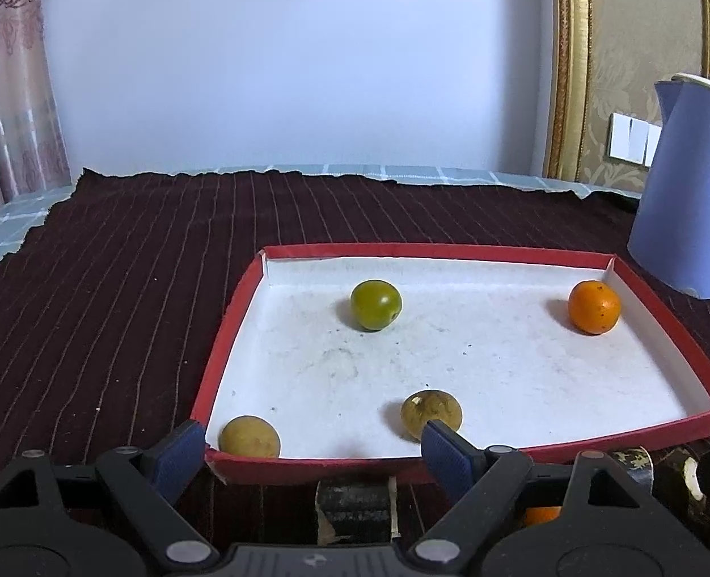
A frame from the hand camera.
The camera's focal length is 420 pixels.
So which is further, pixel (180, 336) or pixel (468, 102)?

Pixel (468, 102) lies farther out.

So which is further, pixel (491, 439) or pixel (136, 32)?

Pixel (136, 32) lies farther out.

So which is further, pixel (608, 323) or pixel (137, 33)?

Pixel (137, 33) lies farther out.

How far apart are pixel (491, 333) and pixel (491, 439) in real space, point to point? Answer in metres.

Somewhere around 0.096 m.

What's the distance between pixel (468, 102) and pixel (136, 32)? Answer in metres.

The distance is about 0.776 m.

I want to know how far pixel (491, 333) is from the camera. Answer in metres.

Around 0.291 m.

